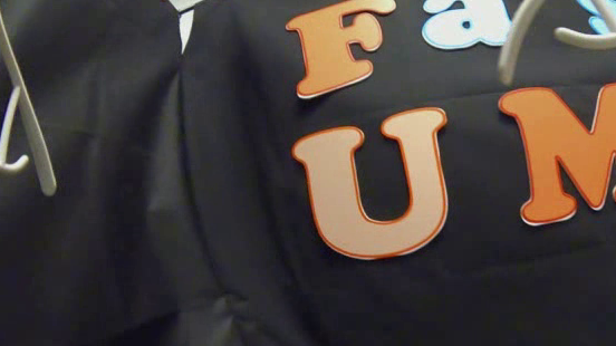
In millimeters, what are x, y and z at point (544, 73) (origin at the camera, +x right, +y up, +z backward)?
(464, 260, -603)

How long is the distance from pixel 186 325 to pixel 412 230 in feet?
1.80

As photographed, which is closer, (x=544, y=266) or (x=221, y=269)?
(x=544, y=266)

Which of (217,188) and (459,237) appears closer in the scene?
(459,237)

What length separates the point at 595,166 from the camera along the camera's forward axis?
1.694 feet

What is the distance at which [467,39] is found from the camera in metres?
0.70

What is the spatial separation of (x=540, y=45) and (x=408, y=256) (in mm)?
596

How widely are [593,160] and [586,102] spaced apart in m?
0.15

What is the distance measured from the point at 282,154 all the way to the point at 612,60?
0.78m

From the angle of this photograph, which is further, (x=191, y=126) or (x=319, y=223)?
(x=191, y=126)

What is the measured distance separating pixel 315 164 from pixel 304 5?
0.53m

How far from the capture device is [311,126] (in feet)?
2.60

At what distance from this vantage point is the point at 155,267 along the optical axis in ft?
2.32

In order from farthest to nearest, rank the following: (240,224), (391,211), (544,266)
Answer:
(240,224)
(391,211)
(544,266)

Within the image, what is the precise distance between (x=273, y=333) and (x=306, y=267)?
0.19m

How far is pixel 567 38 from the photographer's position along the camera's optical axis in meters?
0.12

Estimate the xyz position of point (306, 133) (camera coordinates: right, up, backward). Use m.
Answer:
(-0.007, 0.099, -0.795)

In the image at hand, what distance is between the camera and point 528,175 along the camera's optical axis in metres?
0.57

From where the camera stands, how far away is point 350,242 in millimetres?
691

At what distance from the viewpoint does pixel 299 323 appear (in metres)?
0.74

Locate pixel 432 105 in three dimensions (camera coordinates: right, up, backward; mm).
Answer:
(242, 160, -682)

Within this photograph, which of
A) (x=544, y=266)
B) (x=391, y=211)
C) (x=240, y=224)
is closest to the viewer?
(x=544, y=266)

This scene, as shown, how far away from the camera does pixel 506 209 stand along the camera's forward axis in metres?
0.58
